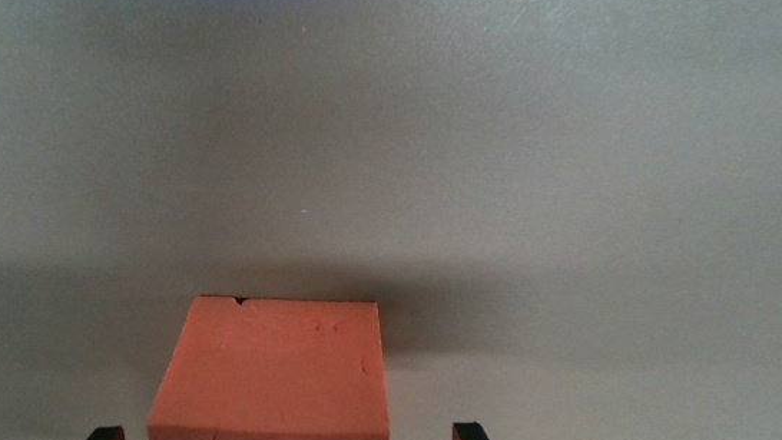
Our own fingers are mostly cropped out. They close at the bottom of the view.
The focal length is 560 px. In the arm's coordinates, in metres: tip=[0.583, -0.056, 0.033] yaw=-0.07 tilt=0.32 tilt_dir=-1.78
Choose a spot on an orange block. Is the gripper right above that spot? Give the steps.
Orange block: pixel (268, 422)
Where the gripper would land: (290, 436)
Error right in the picture ≈ -0.005 m
Error up in the picture ≈ 0.014 m
Picture right, in the arm's axes = (cos(yaw), sin(yaw)) = (cos(-0.07), sin(-0.07)) = (0.998, -0.070)
Picture up, in the arm's axes = (-sin(yaw), cos(yaw)) = (0.070, 0.998)
Move = error right × picture right + error up × picture up = -0.005 × (0.998, -0.070) + 0.014 × (0.070, 0.998) = (-0.004, 0.014) m
Goal = tip + move = (0.583, -0.056) + (-0.004, 0.014) = (0.579, -0.042) m
Distance to move = √((-0.004)² + 0.014²) = 0.015 m
Lined up (within 0.02 m)? 0.015 < 0.02, so yes
